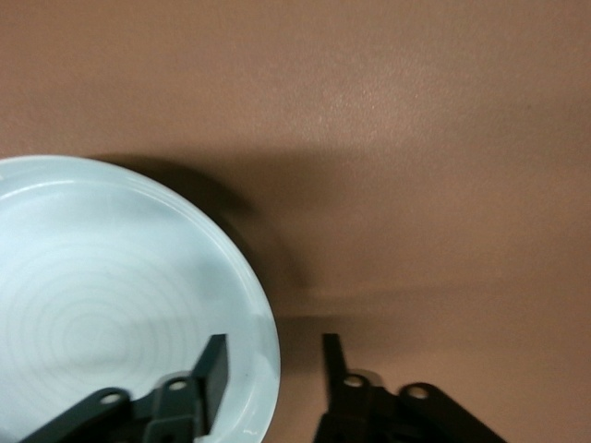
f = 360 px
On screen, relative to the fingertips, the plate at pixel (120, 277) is higher.
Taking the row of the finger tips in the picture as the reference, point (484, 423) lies below it.
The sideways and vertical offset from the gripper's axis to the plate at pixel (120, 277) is 7 centimetres to the left and 3 centimetres up.
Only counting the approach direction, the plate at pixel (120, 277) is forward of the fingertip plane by 1 centimetre.
